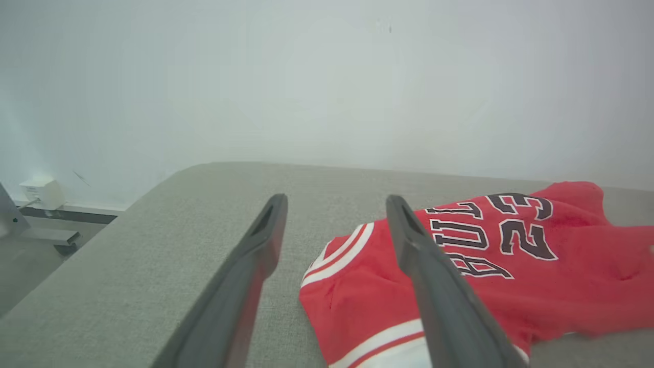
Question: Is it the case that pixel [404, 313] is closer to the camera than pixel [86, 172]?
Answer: Yes

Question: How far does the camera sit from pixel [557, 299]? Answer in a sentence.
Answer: Pixel [557, 299] appears at a camera distance of 21.8 cm.

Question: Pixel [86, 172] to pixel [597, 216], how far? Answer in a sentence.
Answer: The distance from pixel [86, 172] to pixel [597, 216] is 115.9 cm.

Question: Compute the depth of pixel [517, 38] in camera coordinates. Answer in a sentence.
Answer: Seen from the camera, pixel [517, 38] lies at a depth of 50.8 cm.

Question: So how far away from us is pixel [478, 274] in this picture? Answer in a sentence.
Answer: Seen from the camera, pixel [478, 274] lies at a depth of 24.0 cm.

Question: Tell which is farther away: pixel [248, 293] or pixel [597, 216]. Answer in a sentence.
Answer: Looking at pixel [248, 293] and pixel [597, 216], the one further back is pixel [597, 216].

